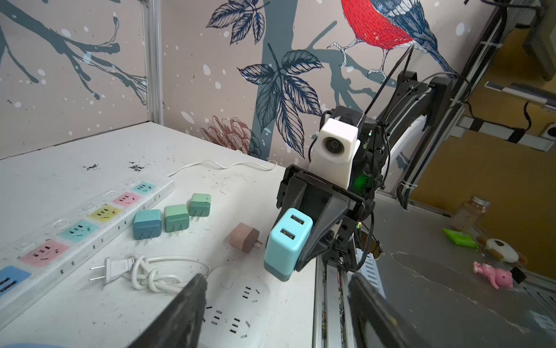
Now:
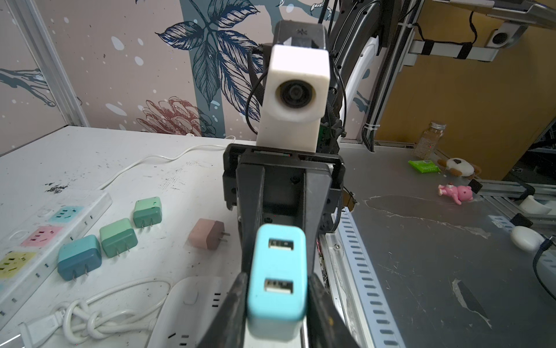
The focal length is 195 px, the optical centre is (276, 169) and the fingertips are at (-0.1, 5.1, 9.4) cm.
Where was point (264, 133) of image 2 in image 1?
[313, 164]
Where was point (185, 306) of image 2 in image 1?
[221, 288]
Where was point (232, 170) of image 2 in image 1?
[287, 179]
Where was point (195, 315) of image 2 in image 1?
[228, 298]
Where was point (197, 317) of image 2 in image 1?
[230, 301]
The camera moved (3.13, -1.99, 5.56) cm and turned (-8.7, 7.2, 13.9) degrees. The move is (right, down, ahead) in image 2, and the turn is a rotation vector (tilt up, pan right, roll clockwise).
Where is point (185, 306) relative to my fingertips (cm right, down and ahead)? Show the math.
Match in image 1: (221, 288)
Lens distortion: small
With the camera's turn undone = (221, 288) rotated by (8.7, -7.2, -13.9) degrees = (225, 266)
Shift in x = 225 - 185 = 40 px
Pixels from centre = 225 - 276 = -51 px
Depth = (focal length * move right - pixels from centre * move ahead) / shift = (195 * 3.13 - (-51) * 5.56) / 40 = (610.35 - (-283.56)) / 40 = 893.91 / 40 = 22.3 cm
Right of the camera ≈ -10.5 cm
Down from the camera ≈ 14.6 cm
Offset = (right, down, depth) - fingertips = (-10.5, 14.6, 22.3) - (-0.1, 5.1, 9.4) = (-10.4, 9.5, 12.9) cm
Between the fingers? no
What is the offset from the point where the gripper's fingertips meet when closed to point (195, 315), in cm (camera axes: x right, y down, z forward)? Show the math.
Match in image 1: (228, 298)
Lens distortion: small
With the camera's turn undone = (228, 298) rotated by (8.7, -7.2, -13.9) degrees = (234, 272)
Shift in y = 272 - 315 = -43 px
Pixels from centre = 272 - 169 = 103 px
Depth = (focal length * move down - pixels from centre * move ahead) / shift = (195 * (-1.99) - 103 * 5.56) / (-43) = (-388.05 - 572.68) / (-43) = -960.73 / (-43) = 22.3 cm
Right of the camera ≈ -9.3 cm
Down from the camera ≈ 15.6 cm
Offset = (right, down, depth) - fingertips = (-9.3, 15.6, 22.3) - (-0.1, 5.1, 9.4) = (-9.2, 10.5, 12.9) cm
Between the fingers? no
